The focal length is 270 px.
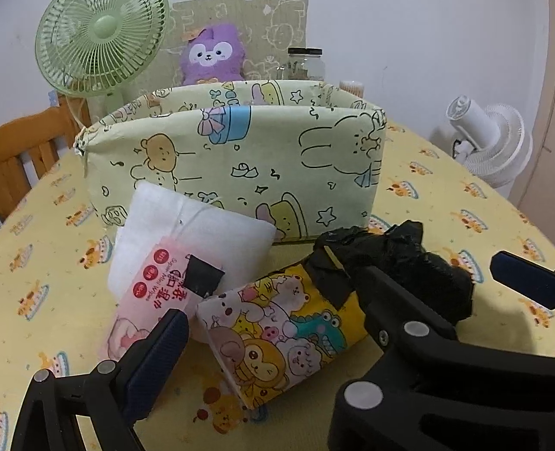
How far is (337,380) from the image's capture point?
112 mm

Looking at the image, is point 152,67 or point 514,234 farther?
point 152,67

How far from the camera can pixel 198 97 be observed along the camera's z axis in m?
0.247

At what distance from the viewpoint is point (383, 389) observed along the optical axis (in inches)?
1.79

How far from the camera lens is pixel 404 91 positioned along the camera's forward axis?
0.633m

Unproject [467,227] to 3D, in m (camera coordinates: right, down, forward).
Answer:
(0.183, 0.000, 0.209)

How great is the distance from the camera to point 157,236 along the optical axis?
13.5 centimetres

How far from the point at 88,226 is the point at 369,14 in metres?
0.734

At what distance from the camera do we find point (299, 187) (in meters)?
0.162

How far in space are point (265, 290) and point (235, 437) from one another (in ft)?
0.233

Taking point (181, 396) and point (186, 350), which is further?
point (186, 350)

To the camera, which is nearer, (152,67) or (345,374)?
(345,374)

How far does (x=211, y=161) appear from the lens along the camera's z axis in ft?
0.470

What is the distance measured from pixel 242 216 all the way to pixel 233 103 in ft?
0.550

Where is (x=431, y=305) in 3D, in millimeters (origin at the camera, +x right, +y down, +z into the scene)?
(83, 43, 123)

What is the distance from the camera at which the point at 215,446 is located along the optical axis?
3.36 inches

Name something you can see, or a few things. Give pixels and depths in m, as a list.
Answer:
- white padded pack [191,229]: 0.136 m
- cartoon-print pack [286,337]: 0.105 m
- pink wipes pack [152,302]: 0.116 m

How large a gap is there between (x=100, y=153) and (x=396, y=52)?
29.11 inches
